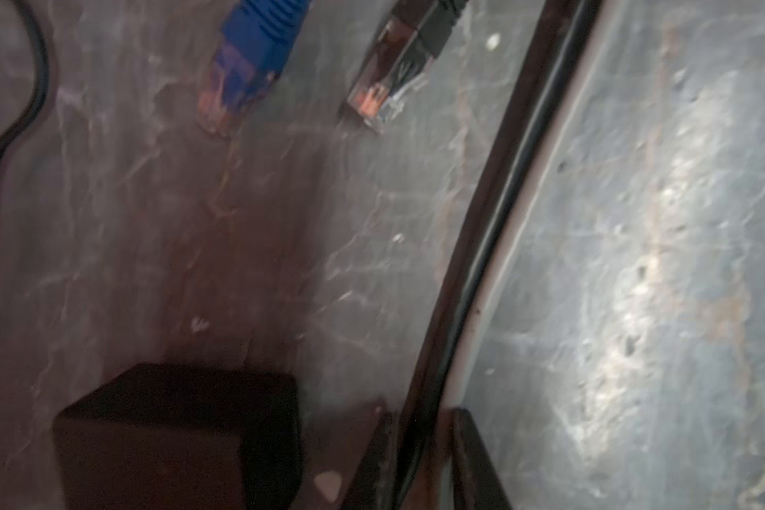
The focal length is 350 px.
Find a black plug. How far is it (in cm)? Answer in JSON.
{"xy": [400, 63], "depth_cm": 8.9}
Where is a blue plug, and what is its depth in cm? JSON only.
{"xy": [249, 51], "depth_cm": 8.9}
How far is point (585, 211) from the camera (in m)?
0.090
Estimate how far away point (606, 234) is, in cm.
9.0
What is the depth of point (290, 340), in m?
0.103
